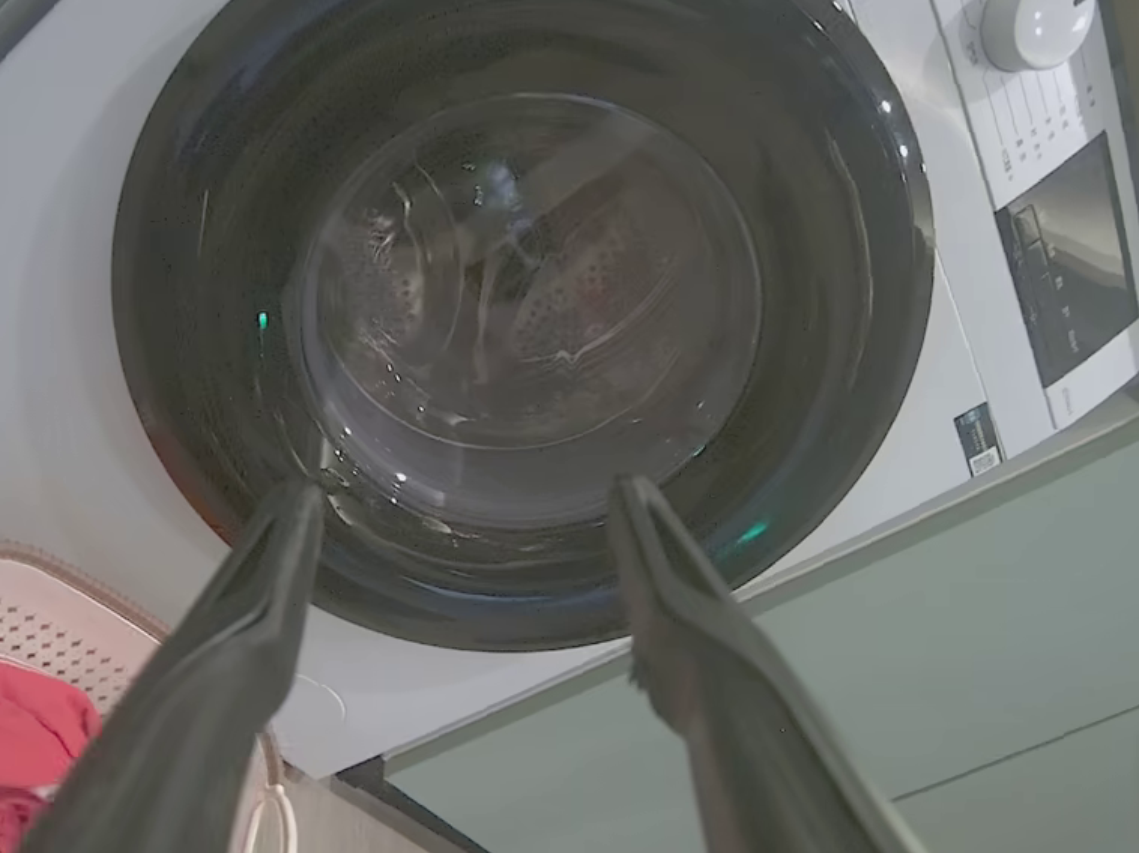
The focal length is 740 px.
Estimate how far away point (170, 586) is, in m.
0.60
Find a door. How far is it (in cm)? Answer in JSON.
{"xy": [517, 269], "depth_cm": 48.4}
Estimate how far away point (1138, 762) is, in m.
0.80
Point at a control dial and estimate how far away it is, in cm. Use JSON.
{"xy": [1033, 12], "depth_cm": 38.7}
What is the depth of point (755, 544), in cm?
53.2
